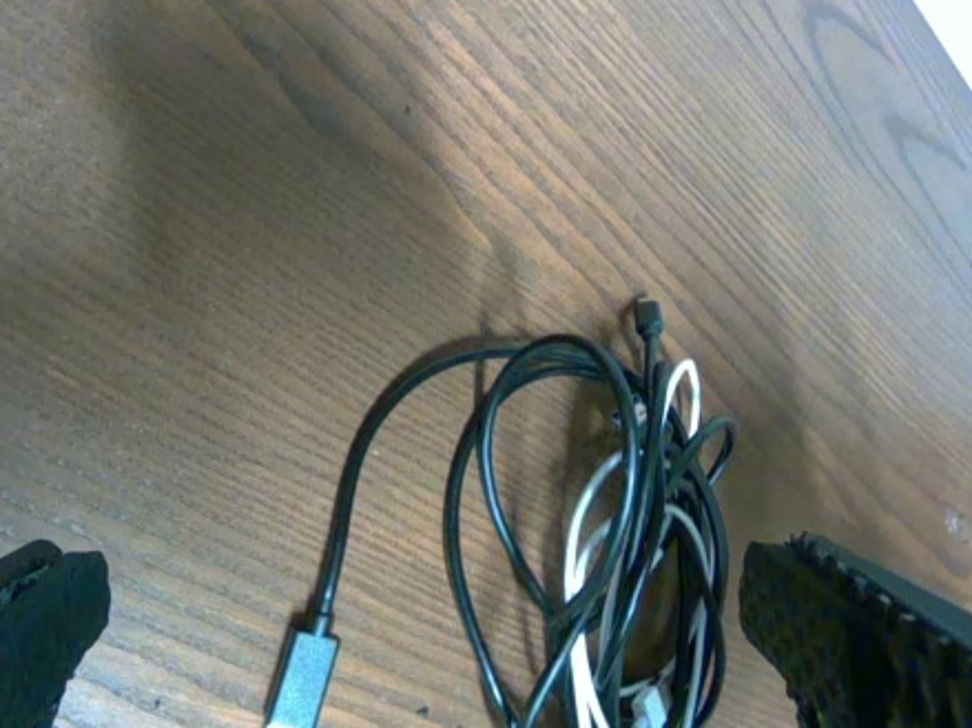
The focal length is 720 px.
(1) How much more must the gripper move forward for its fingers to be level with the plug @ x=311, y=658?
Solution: about 0.078 m
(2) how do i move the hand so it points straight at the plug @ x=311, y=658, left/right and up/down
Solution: left: 0.034 m and down: 0.110 m
